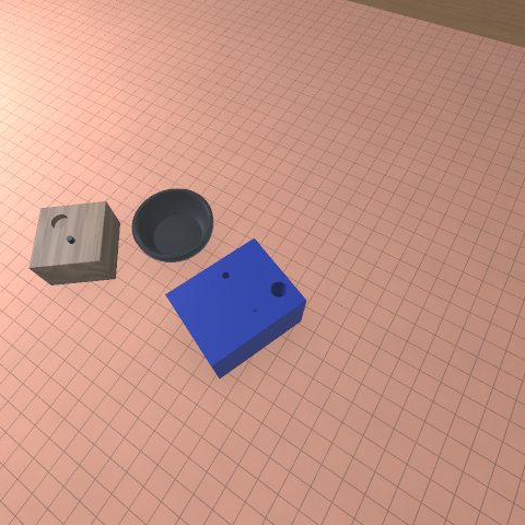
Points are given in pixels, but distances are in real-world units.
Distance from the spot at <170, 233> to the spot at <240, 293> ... 15.8 centimeters
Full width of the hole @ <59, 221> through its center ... 2.1 centimeters
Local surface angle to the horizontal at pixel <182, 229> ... 0°
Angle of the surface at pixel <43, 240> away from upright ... 90°
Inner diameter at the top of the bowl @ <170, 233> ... 9.3 centimeters
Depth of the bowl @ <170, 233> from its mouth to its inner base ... 3.2 centimeters
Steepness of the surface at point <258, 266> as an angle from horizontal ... 0°
